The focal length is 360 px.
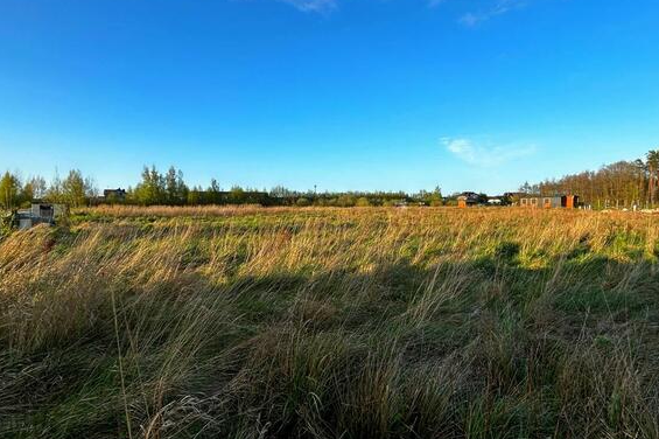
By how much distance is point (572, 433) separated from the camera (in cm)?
167

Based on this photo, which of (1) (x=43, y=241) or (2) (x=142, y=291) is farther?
(1) (x=43, y=241)

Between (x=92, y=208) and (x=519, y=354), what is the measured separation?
4486 centimetres

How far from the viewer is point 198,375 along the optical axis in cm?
215

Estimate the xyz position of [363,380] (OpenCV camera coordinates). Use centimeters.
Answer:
(19, 89, 202)

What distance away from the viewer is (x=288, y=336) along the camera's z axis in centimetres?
258

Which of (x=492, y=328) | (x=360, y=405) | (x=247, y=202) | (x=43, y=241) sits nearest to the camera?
(x=360, y=405)

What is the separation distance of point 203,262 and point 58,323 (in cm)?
371

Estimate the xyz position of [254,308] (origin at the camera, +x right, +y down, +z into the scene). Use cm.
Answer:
(-74, 89, 366)

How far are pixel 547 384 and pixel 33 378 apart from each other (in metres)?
2.94

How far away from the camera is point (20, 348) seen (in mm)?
2364

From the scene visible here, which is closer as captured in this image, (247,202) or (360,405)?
(360,405)

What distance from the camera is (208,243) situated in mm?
7982

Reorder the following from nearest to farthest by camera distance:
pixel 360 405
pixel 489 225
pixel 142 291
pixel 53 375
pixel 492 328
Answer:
pixel 360 405
pixel 53 375
pixel 492 328
pixel 142 291
pixel 489 225

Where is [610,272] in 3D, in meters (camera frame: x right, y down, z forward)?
(4.20, 0.80, 5.33)

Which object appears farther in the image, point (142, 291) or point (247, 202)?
point (247, 202)

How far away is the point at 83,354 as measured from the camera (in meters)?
2.39

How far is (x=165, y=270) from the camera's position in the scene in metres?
4.07

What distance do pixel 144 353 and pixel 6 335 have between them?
0.96m

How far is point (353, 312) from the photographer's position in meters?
3.60

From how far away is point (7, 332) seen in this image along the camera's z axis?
2524mm

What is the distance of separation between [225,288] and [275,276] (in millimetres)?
963

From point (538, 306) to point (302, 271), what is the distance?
2936 millimetres
